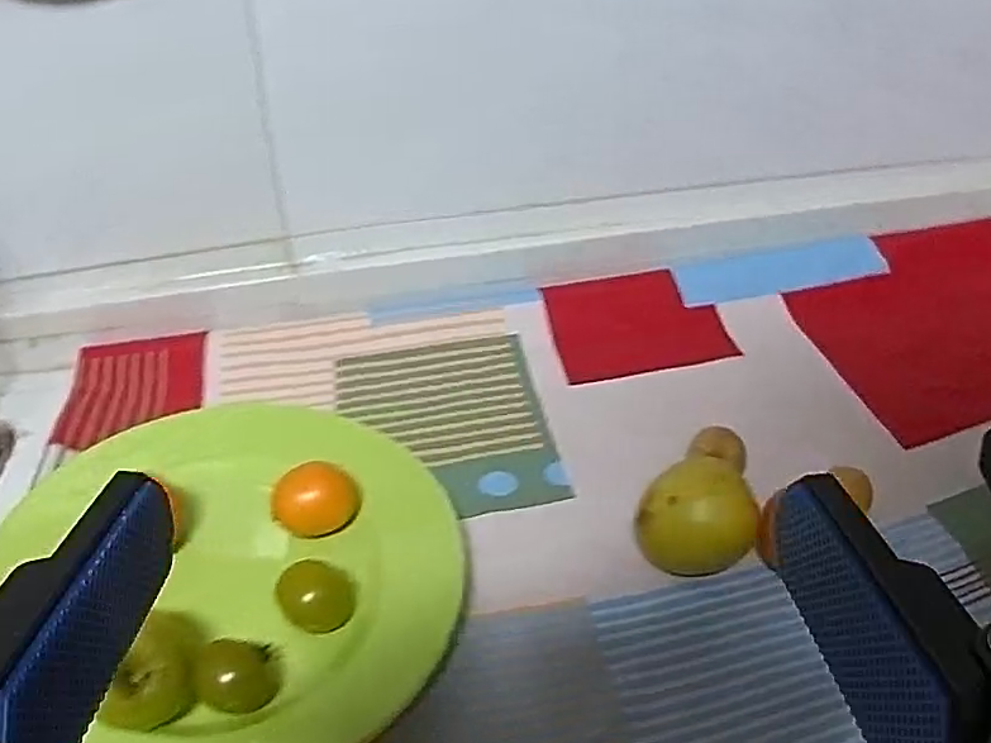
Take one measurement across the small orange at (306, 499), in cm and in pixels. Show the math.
Actual size ≈ 3.8 cm
Endpoints: (272, 499), (360, 499)
Size in the image = 360 - 272 = 88 px
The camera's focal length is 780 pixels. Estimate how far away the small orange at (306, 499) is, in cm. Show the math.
Depth = focal length · actual size / size in the image = 780 · 3.8 / 88 = 33.7 cm
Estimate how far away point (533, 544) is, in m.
0.320
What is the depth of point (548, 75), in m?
0.453
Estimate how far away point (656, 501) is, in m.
0.288
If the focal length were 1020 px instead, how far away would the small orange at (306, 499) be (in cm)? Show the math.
Depth = focal length · actual size / size in the image = 1020 · 3.8 / 88 = 44.0 cm
